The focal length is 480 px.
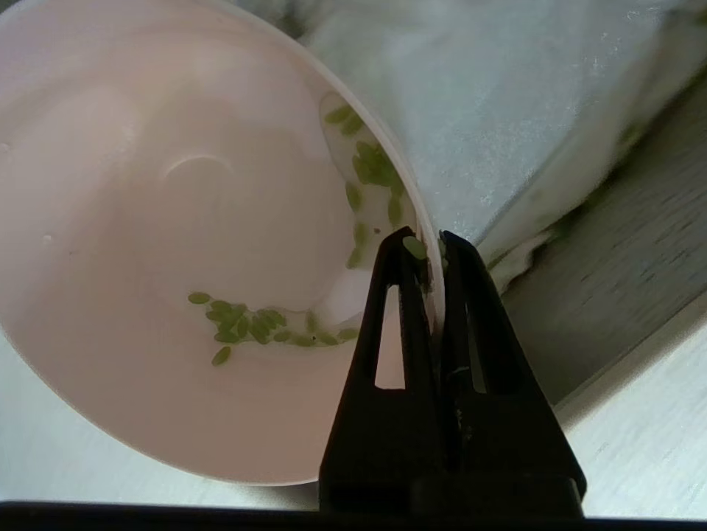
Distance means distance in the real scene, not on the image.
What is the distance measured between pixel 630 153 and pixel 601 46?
0.262 ft

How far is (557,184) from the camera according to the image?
14.48 inches

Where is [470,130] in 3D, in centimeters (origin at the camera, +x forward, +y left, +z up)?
(37.9, -9.4, 10.9)

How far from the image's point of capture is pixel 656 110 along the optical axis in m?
0.331

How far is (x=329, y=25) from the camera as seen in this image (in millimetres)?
356

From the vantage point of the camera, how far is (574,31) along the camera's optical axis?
32.6 cm

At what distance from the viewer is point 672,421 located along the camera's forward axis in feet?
0.678

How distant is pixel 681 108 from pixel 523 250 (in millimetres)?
153

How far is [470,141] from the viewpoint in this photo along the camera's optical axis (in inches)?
15.05

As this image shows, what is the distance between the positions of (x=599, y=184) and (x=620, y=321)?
0.155m

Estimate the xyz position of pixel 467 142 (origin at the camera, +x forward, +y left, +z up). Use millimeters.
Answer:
(384, -93, 100)

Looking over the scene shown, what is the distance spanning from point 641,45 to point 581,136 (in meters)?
0.070

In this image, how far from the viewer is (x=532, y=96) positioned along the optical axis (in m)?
0.353

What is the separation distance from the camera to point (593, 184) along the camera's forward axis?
14.05 inches
